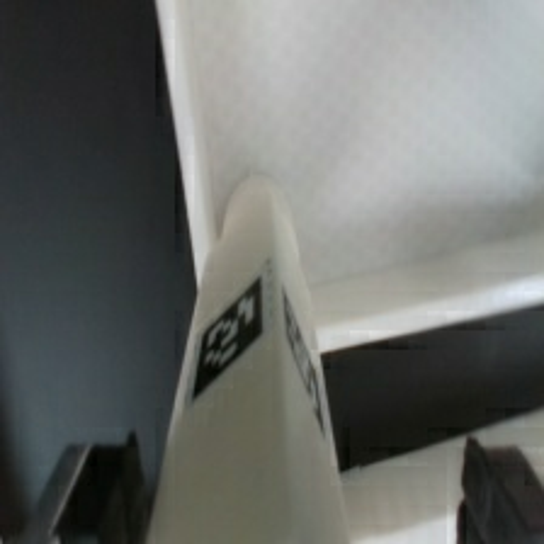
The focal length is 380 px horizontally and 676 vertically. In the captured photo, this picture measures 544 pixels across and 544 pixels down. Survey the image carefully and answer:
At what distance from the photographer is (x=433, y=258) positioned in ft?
0.629

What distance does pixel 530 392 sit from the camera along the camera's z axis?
0.699ft

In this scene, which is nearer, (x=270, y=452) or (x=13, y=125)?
(x=270, y=452)

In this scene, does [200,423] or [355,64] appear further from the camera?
[355,64]

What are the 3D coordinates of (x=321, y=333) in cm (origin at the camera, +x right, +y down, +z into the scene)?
(2.2, 1.8, 18.2)

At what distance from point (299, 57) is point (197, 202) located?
5.8 centimetres

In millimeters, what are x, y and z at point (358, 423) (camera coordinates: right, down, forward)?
(46, 49, 212)

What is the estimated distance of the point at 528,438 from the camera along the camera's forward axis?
0.212m

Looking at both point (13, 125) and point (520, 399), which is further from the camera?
point (520, 399)

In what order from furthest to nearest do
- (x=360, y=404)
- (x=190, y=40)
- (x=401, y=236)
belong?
(x=360, y=404) > (x=401, y=236) > (x=190, y=40)

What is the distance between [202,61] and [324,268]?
0.078 metres

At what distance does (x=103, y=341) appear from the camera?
0.193 m

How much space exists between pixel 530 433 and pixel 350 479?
0.100 meters

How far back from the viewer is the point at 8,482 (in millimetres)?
209

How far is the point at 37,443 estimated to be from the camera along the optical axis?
0.204m

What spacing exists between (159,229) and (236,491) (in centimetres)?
12.9

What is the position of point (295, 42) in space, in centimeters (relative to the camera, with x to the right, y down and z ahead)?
(0.8, -5.5, 16.6)

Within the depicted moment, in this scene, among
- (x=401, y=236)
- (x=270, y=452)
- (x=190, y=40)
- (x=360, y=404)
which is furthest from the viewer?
(x=360, y=404)

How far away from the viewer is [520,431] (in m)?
0.213

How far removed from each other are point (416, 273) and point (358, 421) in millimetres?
56

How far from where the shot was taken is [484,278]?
0.190 meters

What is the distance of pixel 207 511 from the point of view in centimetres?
6.8

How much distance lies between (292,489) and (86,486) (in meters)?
0.042
